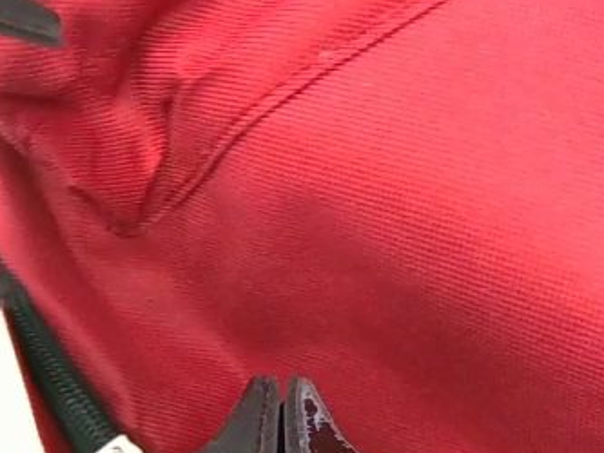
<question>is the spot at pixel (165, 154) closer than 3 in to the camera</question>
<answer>no</answer>
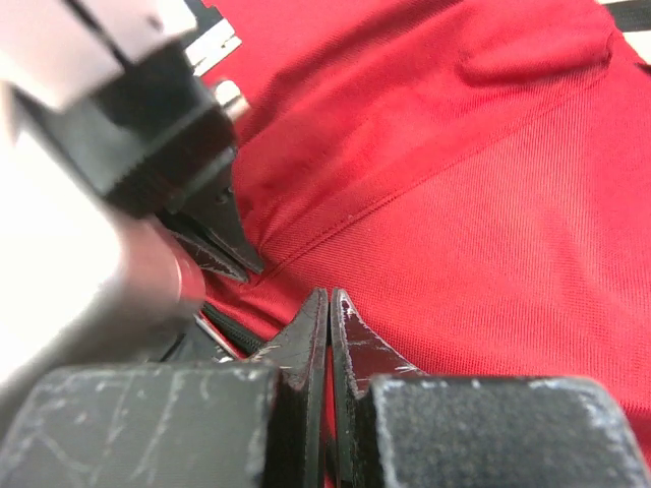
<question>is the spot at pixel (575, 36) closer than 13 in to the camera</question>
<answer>yes</answer>
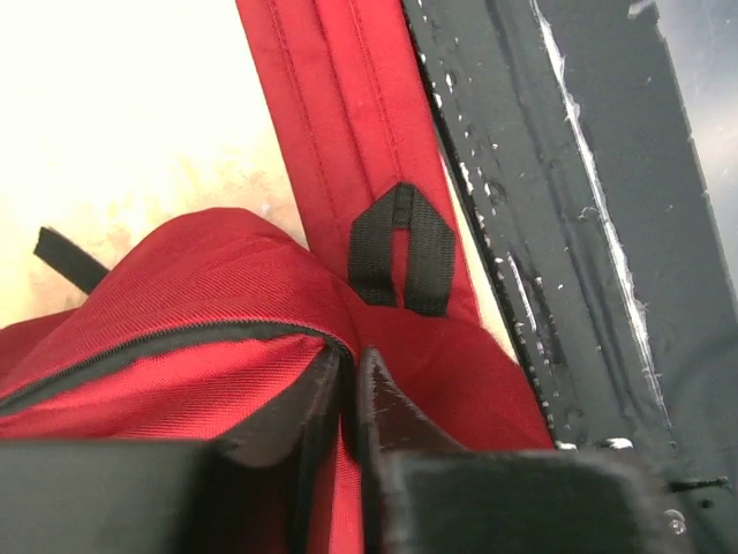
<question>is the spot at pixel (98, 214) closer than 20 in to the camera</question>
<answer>yes</answer>
